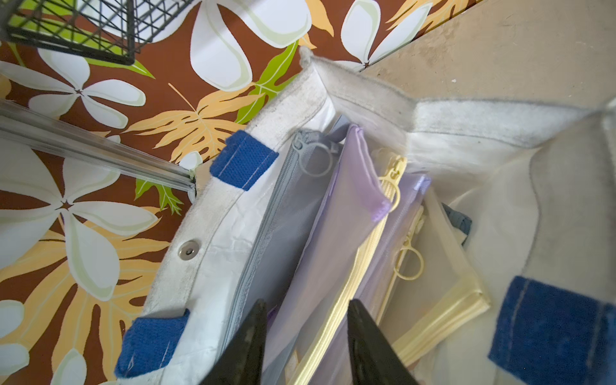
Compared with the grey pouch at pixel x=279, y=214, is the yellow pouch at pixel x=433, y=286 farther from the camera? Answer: No
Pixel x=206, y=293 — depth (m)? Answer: 0.185 m
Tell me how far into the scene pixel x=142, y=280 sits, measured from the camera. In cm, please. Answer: 39.0 cm
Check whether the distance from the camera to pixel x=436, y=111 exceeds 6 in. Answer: No
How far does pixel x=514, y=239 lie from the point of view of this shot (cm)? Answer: 10.5 cm
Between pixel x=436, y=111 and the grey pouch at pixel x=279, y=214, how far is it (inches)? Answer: 4.8 in
